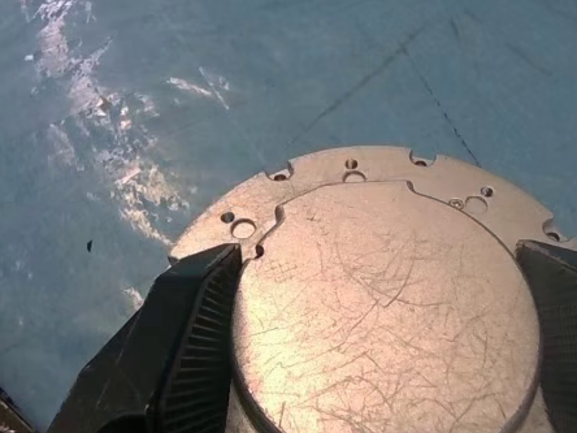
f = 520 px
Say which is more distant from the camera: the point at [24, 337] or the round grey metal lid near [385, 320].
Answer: The point at [24, 337] is deeper.
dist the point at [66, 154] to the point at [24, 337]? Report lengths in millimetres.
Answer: The distance is about 64 millimetres.
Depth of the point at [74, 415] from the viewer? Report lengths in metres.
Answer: Estimated at 0.062 metres.
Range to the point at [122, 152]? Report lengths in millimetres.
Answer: It's roughly 174 millimetres from the lens.
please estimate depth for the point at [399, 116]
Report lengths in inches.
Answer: Roughly 7.1 inches.
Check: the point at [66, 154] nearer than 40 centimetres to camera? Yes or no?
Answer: Yes
